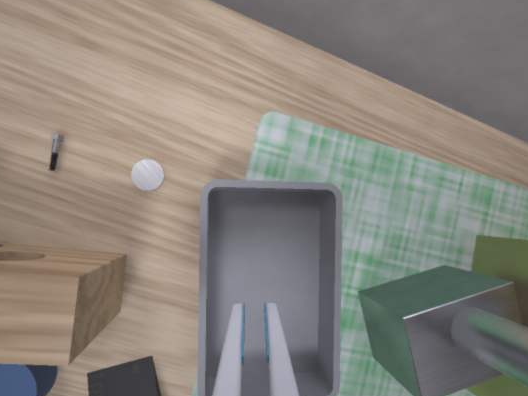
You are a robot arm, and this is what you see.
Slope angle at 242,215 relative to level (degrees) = 0°
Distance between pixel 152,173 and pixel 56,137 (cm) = 5.8cm
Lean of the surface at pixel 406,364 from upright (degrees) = 0°
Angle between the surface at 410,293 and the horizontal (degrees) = 90°
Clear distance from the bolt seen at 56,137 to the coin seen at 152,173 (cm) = 4.2cm
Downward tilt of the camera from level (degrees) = 81°
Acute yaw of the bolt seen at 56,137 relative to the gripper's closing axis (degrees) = 80°
